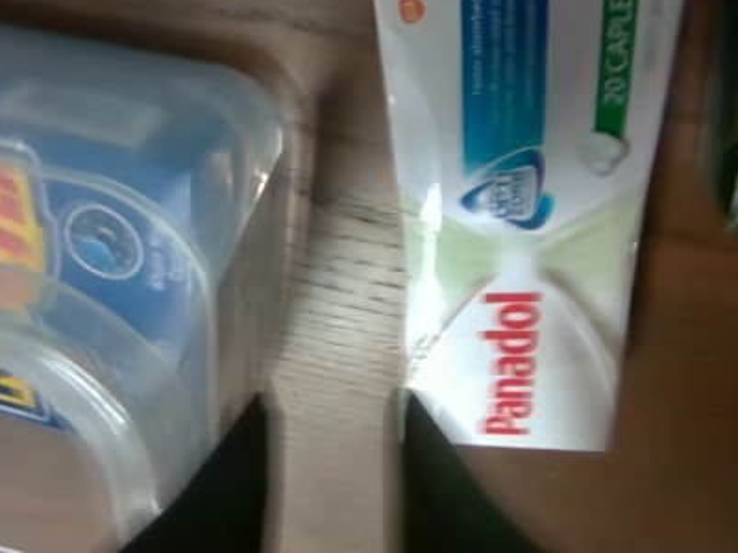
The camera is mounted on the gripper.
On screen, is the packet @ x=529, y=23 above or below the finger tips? The packet @ x=529, y=23 appears above the finger tips in the picture.
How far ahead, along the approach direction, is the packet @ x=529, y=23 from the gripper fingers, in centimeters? Estimated 4 cm.
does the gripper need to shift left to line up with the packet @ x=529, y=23 No.
